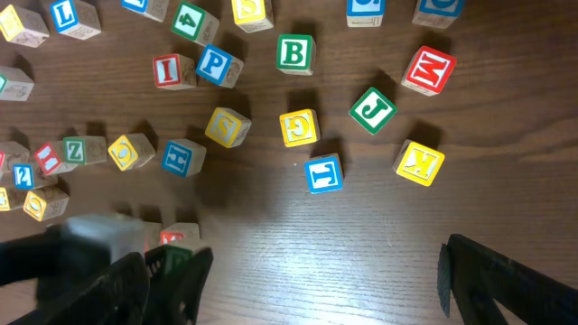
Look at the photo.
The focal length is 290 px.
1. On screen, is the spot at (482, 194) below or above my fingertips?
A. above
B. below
A
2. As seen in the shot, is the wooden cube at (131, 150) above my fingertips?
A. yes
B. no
A
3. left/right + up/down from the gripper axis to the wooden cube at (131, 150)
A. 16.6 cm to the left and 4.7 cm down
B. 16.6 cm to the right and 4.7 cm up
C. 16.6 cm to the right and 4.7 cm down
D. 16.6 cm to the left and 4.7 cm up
A
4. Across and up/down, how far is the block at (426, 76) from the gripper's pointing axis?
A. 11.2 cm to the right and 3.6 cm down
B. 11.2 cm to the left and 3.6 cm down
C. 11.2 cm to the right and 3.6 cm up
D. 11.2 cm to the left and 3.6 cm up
C
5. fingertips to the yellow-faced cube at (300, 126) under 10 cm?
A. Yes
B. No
B
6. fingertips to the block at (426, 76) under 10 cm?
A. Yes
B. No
B
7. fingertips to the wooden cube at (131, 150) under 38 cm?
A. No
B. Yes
B
